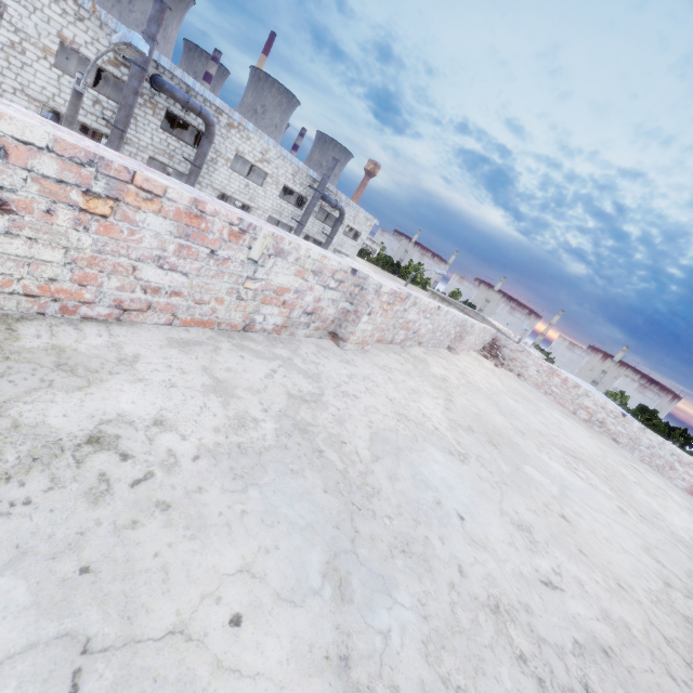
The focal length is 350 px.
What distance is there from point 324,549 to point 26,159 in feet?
6.14

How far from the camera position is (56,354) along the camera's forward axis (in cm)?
149

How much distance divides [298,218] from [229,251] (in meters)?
28.3

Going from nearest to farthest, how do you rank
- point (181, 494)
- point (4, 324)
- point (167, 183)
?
point (181, 494) < point (4, 324) < point (167, 183)

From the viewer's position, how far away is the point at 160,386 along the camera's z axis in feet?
5.49

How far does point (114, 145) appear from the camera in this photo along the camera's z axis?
53.3 ft

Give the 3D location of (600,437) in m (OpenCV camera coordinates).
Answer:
(6.48, 2.33, 8.84)

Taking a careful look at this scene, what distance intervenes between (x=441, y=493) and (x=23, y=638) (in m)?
2.00

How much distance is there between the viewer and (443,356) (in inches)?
260

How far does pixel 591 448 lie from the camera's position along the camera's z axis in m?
6.74

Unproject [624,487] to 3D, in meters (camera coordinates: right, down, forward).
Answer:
(4.26, 2.17, 5.31)

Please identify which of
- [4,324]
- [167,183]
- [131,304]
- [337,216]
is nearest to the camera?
[4,324]

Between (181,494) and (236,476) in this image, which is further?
(236,476)

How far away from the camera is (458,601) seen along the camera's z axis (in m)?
1.52

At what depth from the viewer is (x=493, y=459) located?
3275 mm

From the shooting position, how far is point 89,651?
2.59ft

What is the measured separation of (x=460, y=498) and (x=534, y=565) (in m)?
0.53

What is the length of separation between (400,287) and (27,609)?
403 cm

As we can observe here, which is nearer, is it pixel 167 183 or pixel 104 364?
pixel 104 364

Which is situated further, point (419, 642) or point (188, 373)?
point (188, 373)

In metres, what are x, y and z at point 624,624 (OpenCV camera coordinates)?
(1.66, 1.66, 2.07)

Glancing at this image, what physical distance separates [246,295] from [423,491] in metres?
1.78

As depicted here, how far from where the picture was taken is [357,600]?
1262 millimetres
